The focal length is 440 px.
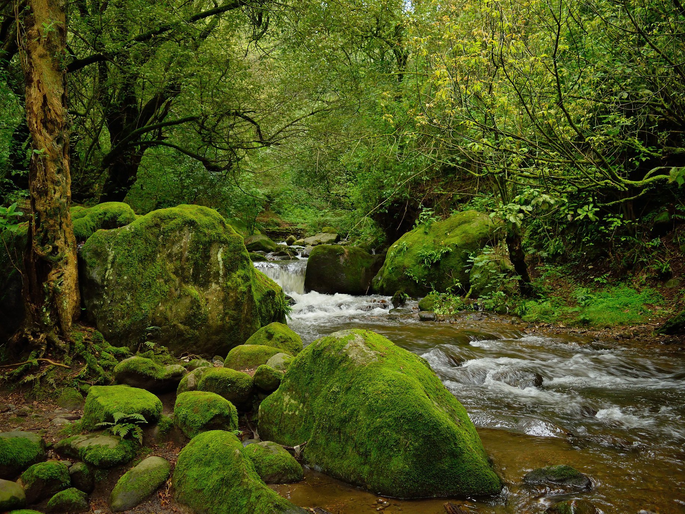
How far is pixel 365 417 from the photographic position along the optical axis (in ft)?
12.3

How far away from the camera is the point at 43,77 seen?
5173 millimetres

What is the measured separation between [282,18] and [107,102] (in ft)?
13.8

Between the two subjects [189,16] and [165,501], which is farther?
[189,16]

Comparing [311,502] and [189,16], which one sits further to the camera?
[189,16]

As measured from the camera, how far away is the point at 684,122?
6596mm

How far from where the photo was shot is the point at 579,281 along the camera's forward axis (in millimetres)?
10545

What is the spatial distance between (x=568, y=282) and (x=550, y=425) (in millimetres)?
6822

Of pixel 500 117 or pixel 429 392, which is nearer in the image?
pixel 429 392

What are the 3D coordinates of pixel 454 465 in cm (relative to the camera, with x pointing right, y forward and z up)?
(89, 352, -167)

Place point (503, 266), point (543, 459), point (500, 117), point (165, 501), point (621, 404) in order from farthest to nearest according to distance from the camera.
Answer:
point (503, 266) > point (500, 117) > point (621, 404) > point (543, 459) > point (165, 501)

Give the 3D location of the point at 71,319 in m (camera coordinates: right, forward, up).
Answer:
(-3.39, 5.36, -0.79)

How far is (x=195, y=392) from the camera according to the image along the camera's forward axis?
4401 mm

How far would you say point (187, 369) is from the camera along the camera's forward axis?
5.43 m

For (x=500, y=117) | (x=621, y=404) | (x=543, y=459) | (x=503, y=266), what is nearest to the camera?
(x=543, y=459)

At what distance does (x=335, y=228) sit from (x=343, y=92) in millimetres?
13922

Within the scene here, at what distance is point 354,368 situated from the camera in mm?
4048

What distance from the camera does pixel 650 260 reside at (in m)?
9.53

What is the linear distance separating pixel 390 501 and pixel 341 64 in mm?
8853

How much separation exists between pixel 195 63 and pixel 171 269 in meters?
4.16

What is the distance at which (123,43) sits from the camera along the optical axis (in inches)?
295

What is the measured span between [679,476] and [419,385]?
7.55 feet

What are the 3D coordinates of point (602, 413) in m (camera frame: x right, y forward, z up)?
(3.05, 5.21, -1.83)
